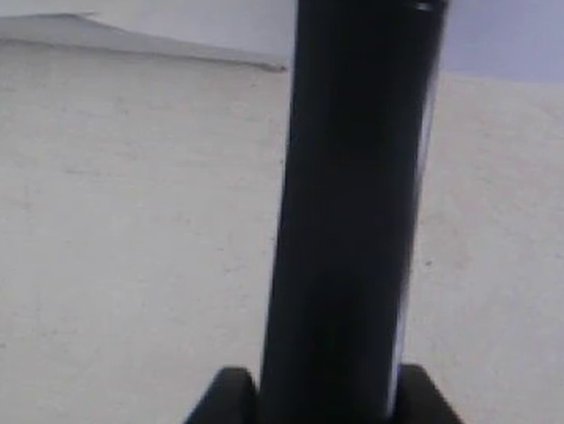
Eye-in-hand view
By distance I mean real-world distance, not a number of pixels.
As the crow flies, pixel 495,364 to pixel 448,423 is 0.087 meters.
Relative to the camera, pixel 448,423 sits at a depth of 0.094 meters.
Comparing pixel 495,364 and pixel 336,224, the more distant object is pixel 495,364.
Going straight from pixel 336,224 to pixel 341,210 covers 0.002 meters.
